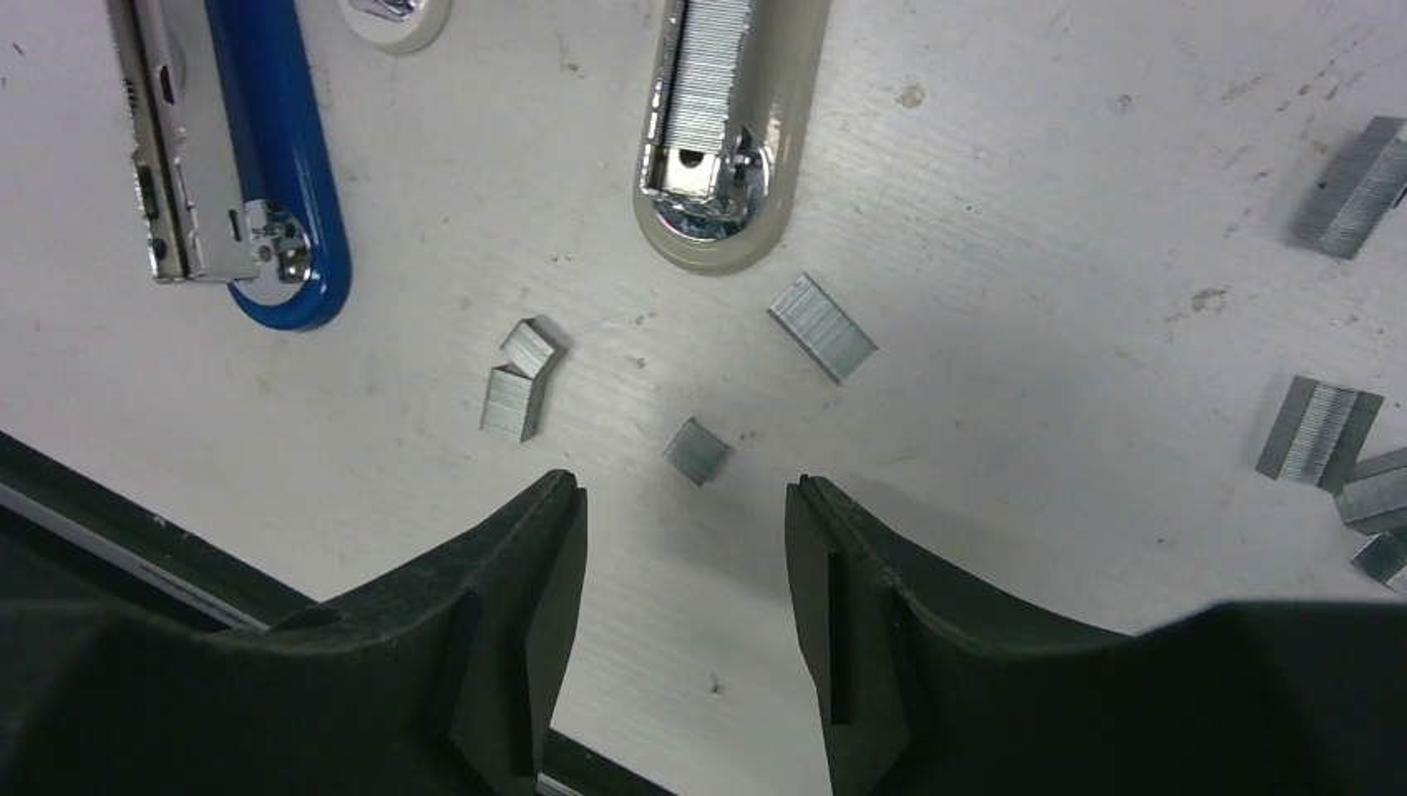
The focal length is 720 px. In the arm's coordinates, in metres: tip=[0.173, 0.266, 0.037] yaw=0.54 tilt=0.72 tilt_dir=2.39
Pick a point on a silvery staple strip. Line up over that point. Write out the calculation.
Silvery staple strip: at (1326, 418)
Spot straight below the gripper: (718, 444)
Error right in the picture ≈ 0.132 m
Error up in the picture ≈ 0.013 m
Picture right, in the arm's axes = (cos(yaw), sin(yaw)) = (cos(0.54), sin(0.54)) = (0.858, 0.514)
Picture up, in the arm's axes = (-sin(yaw), cos(yaw)) = (-0.514, 0.858)
Move = error right * picture right + error up * picture up = 0.132 * (0.858, 0.514) + 0.013 * (-0.514, 0.858) = (0.107, 0.079) m
Goal = tip + move = (0.173, 0.266) + (0.107, 0.079) = (0.280, 0.345) m
Length of the move = sqrt(0.107^2 + 0.079^2) = 0.133 m
Lined up to begin with (within 0.02 m)? 0.133 >= 0.02, so no
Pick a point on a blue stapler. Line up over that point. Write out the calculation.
Blue stapler: at (236, 191)
Spot straight below the gripper: (718, 444)
Error right in the picture ≈ -0.119 m
Error up in the picture ≈ 0.063 m
Picture right, in the arm's axes = (cos(yaw), sin(yaw)) = (cos(0.54), sin(0.54)) = (0.858, 0.514)
Picture up, in the arm's axes = (-sin(yaw), cos(yaw)) = (-0.514, 0.858)
Move = error right * picture right + error up * picture up = -0.119 * (0.858, 0.514) + 0.063 * (-0.514, 0.858) = (-0.134, -0.007) m
Goal = tip + move = (0.173, 0.266) + (-0.134, -0.007) = (0.039, 0.259) m
Length of the move = sqrt((-0.134)^2 + (-0.007)^2) = 0.134 m
Lined up to begin with (within 0.02 m)? 0.134 >= 0.02, so no
